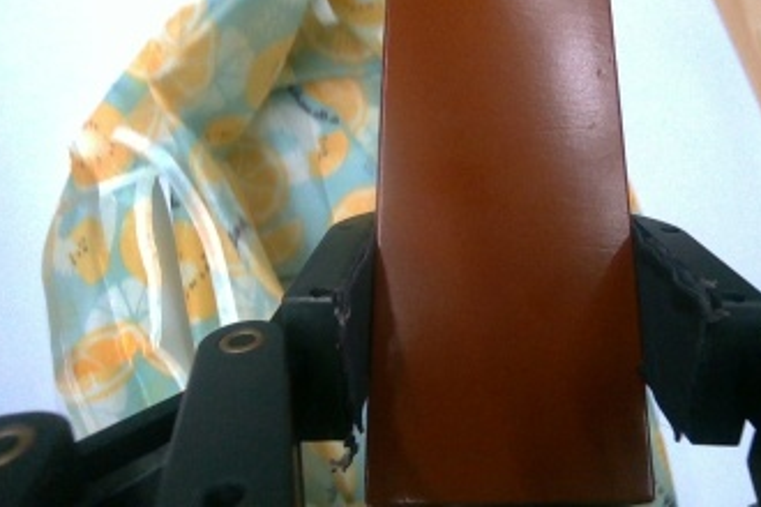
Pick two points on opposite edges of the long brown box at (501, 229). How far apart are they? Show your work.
Actual size: about 4.4 cm
Edges: (379, 229), (628, 229)
Size in pixels = 628 - 379 = 249 px
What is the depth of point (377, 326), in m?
0.09
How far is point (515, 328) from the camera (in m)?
0.08
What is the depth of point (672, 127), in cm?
32.8
